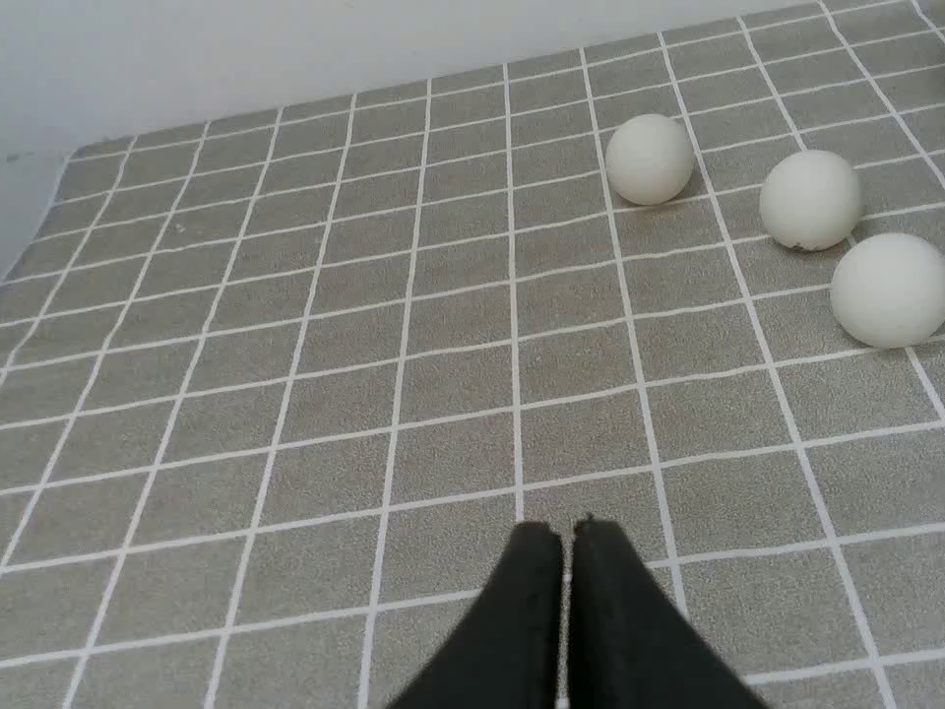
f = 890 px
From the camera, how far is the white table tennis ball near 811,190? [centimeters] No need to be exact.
35
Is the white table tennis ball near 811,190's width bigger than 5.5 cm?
No
